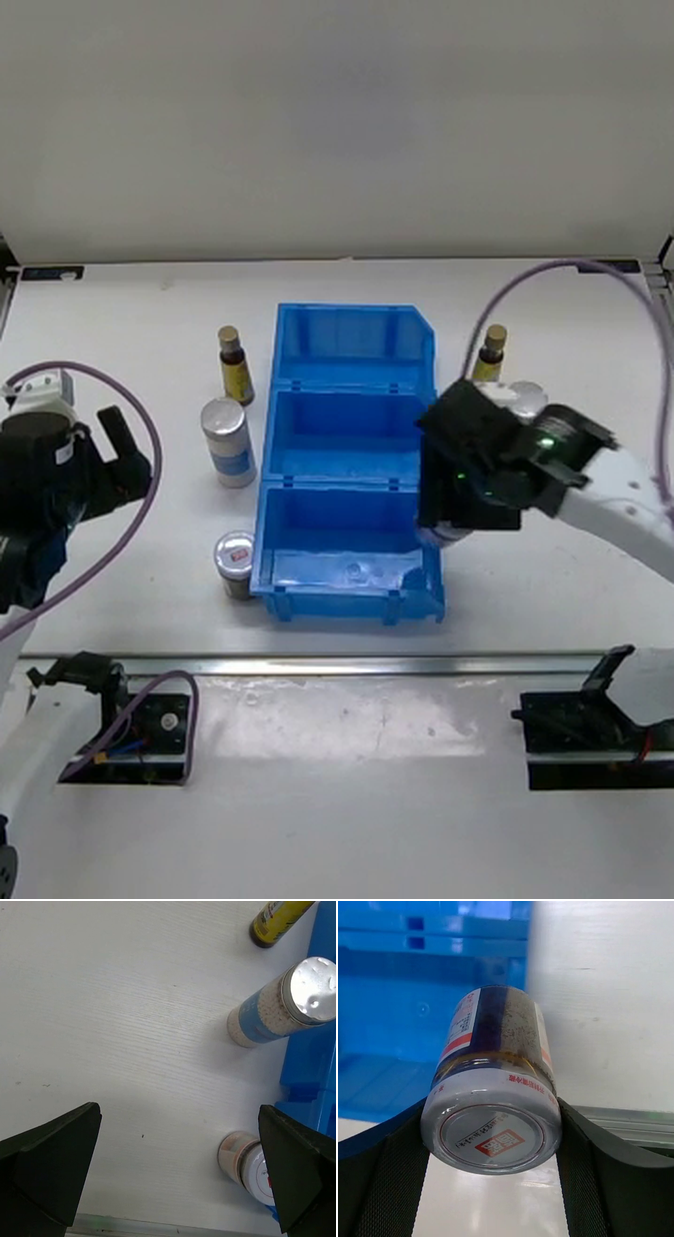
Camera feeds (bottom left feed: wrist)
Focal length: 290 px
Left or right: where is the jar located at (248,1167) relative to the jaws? Right.
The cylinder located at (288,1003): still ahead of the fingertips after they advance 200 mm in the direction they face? nope
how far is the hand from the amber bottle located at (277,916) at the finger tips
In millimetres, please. The gap is 299 mm.
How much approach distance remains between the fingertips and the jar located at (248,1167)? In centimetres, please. I'd say 2.9 cm.
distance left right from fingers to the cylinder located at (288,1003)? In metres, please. Approximately 0.089 m right.
